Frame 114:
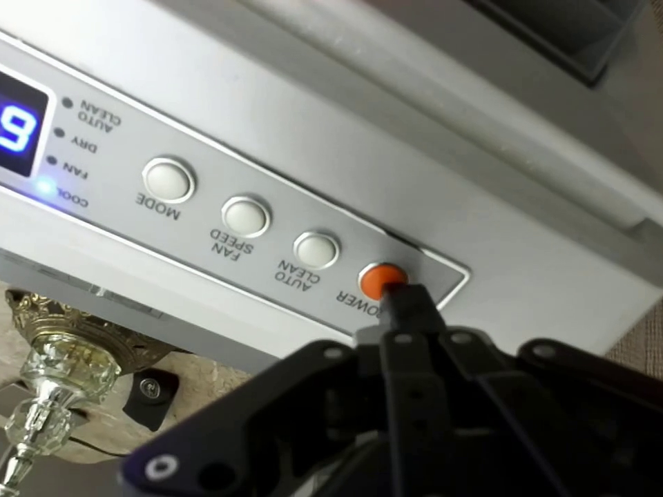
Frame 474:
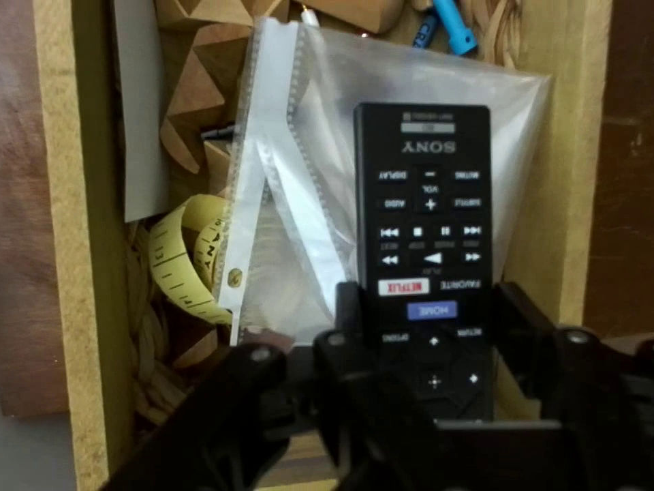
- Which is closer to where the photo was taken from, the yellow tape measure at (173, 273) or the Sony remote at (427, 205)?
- The Sony remote
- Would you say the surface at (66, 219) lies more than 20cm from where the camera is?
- No
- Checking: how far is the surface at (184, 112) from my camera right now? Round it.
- 25cm
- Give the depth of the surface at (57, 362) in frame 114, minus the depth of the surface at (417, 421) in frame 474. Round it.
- 49cm
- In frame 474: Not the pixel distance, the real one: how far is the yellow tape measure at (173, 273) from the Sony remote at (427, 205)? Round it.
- 13cm
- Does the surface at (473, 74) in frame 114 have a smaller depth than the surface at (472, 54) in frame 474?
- Yes
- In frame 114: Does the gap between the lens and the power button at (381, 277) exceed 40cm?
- No
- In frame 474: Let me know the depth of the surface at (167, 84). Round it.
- 25cm
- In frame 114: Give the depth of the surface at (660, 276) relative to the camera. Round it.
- 18cm
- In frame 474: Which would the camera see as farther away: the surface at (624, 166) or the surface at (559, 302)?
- The surface at (624, 166)
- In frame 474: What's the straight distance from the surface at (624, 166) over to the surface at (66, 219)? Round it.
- 33cm
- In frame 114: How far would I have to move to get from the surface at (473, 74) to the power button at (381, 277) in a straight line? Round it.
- 7cm
